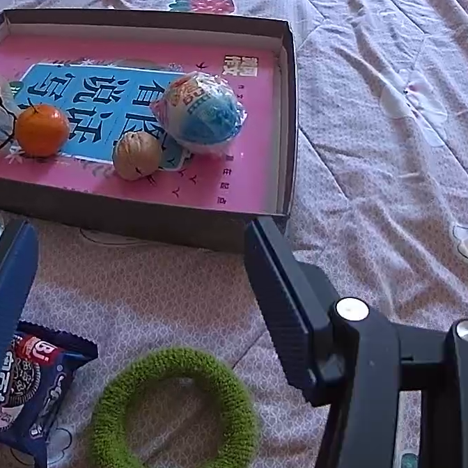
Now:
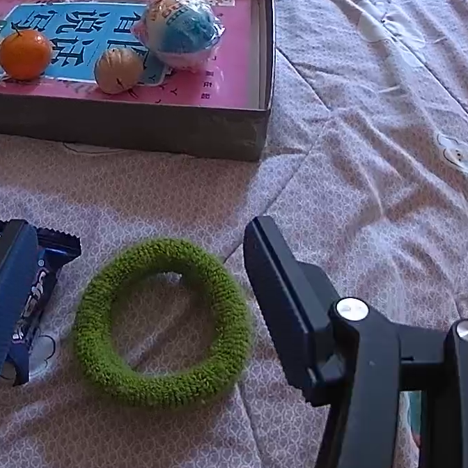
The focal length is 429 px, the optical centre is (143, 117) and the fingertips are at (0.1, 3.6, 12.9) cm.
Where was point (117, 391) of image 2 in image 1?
out of view
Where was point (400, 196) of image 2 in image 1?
[411, 292]
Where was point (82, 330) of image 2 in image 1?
[98, 432]
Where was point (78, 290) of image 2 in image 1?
[94, 389]
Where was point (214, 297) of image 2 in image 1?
[224, 405]
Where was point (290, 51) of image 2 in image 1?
[311, 130]
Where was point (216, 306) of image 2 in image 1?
[226, 414]
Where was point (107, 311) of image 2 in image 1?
[122, 415]
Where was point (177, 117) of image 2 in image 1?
[195, 216]
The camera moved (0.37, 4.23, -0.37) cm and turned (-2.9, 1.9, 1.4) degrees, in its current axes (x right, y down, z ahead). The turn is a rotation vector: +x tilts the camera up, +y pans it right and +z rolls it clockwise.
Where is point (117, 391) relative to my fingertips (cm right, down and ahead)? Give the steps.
Same point in image 1: out of view, so can't triangulate
Depth: about 13.6 cm
Right of the camera: about -1.0 cm
Down from the camera: about 10.2 cm
Offset = (right, down, depth) - fingertips = (-1.0, 10.2, 13.6) - (0.1, 3.6, 12.9) = (-1.1, 6.6, 0.7) cm
Between the fingers? no
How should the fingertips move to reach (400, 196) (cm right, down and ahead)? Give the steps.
Same point in image 1: (411, 292)
Lens distortion: too large to triangulate
Depth: about 20.8 cm
Right of the camera: about 14.6 cm
Down from the camera: about 4.5 cm
Offset = (right, down, depth) - fingertips = (14.6, 4.5, 20.8) - (0.1, 3.6, 12.9) = (14.5, 0.9, 7.9) cm
Between the fingers? no
